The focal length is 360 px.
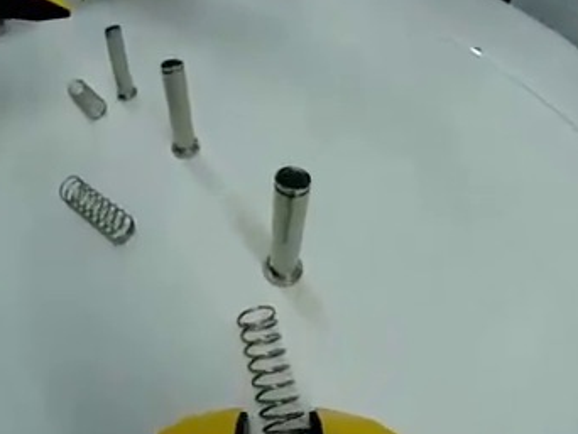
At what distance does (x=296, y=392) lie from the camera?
12.1cm

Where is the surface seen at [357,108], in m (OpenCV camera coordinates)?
(0.049, -0.078, 0.245)

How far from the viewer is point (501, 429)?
112 mm

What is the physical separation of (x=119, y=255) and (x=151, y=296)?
1.14 inches

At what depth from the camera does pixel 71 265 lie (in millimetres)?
149

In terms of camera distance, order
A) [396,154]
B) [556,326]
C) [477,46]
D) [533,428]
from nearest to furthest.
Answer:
[533,428] < [556,326] < [396,154] < [477,46]

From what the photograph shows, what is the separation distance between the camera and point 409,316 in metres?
0.145

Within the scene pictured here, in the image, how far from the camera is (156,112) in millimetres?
231

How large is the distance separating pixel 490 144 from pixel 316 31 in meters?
0.214

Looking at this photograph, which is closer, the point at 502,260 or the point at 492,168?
the point at 502,260

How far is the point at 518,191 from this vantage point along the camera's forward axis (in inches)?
8.19

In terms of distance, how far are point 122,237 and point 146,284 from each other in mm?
31

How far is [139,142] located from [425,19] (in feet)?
1.437

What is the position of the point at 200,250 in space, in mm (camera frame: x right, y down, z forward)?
(-40, 15, 160)

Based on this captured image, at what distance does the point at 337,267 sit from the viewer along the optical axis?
0.519ft

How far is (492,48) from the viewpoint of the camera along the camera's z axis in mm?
409

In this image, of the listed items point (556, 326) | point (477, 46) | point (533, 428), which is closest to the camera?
point (533, 428)

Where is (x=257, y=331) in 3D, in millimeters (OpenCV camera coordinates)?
(-12, 45, 136)

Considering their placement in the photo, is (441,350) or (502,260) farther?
(502,260)

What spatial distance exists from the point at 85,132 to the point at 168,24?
211mm

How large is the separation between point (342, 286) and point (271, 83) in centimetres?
17.5

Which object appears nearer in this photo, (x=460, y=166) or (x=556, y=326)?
(x=556, y=326)

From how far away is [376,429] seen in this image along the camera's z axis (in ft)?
0.279
